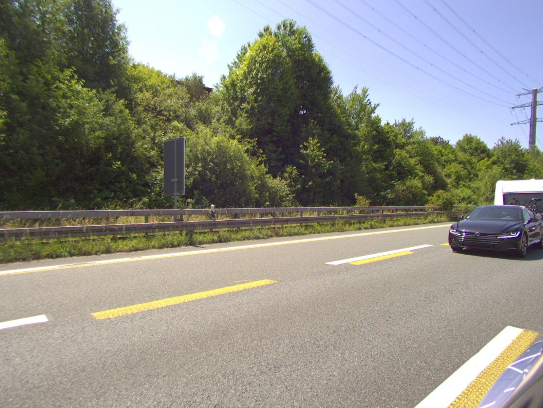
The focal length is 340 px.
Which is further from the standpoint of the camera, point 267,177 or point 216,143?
point 267,177

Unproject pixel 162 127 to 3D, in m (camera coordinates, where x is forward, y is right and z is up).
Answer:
(18.75, -6.24, 4.19)

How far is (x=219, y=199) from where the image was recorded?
17373 mm

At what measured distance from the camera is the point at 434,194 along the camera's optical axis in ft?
116

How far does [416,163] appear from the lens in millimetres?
36814

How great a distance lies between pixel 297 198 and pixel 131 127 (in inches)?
457

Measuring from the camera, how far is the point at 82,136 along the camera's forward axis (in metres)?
13.1

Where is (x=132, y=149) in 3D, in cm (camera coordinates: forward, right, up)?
(1494, -633, 238)

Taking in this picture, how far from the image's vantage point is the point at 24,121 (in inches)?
486

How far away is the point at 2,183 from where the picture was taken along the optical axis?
11946 mm

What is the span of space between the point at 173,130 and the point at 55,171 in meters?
6.58

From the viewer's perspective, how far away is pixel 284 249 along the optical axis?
1048 centimetres

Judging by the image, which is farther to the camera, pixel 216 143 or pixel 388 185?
pixel 388 185

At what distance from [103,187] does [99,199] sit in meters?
0.86

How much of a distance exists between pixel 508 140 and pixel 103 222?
297 ft

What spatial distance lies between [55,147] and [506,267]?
16458mm

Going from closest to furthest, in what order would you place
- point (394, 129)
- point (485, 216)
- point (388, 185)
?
point (485, 216) < point (388, 185) < point (394, 129)

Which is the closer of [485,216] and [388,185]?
[485,216]

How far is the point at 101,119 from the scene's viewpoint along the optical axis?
13712mm

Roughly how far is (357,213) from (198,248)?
40.1 feet

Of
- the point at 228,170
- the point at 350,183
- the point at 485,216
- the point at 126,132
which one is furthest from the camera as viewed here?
the point at 350,183

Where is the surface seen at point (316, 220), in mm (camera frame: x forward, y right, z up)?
(16806, 2187, -774)

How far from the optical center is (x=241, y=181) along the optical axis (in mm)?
17569
